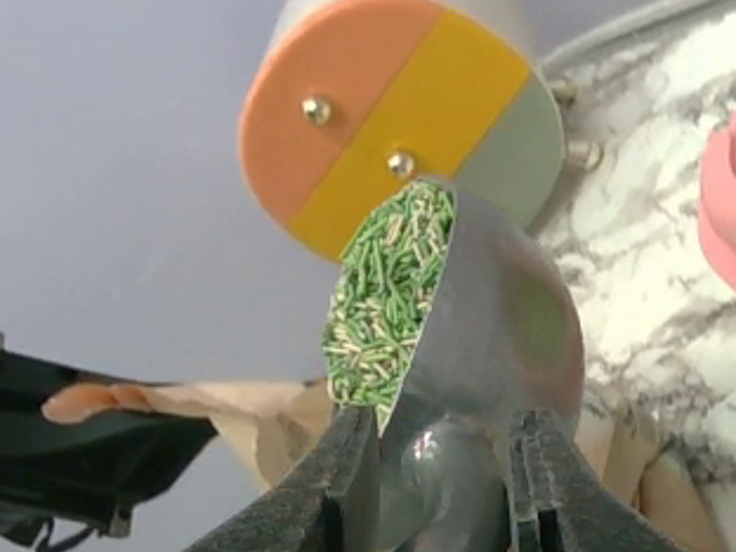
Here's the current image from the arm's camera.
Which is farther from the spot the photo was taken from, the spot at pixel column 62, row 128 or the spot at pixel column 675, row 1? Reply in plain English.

Checking the spot at pixel column 62, row 128 against the spot at pixel column 675, row 1, the farther from the camera turns out to be the spot at pixel column 62, row 128.

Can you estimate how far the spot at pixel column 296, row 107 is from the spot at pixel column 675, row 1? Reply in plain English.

The real-world distance between the spot at pixel column 675, row 1 and the spot at pixel column 296, row 107 is approximately 32.2 cm.

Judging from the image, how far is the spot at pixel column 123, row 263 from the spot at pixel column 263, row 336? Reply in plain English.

A straight line from the spot at pixel column 123, row 263 to the spot at pixel column 263, row 336 would be 14.9 cm long.

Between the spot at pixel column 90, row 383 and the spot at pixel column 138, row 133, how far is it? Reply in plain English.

Measured point to point, the spot at pixel column 138, row 133 and the spot at pixel column 90, row 383 are 50.6 cm apart.

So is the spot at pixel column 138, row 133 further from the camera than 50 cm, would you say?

yes

